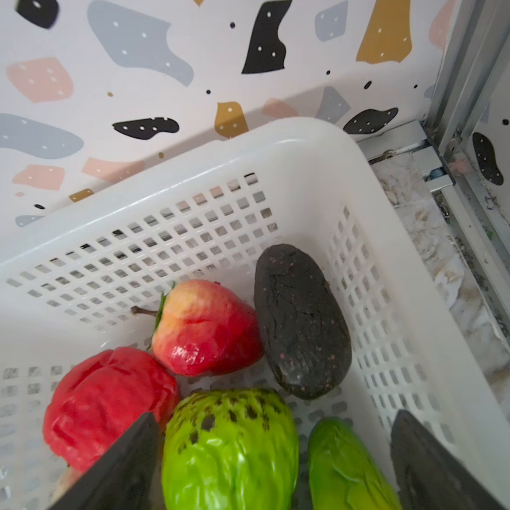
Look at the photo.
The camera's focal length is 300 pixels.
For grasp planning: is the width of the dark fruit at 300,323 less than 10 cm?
Yes
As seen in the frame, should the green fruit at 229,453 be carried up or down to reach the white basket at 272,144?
Up
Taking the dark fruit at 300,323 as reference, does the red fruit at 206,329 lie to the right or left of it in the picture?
Left
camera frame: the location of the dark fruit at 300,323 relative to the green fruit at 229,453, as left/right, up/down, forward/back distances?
Right 3.5 cm / up 4.9 cm / forward 3.1 cm
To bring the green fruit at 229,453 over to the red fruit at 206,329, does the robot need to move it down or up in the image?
Up
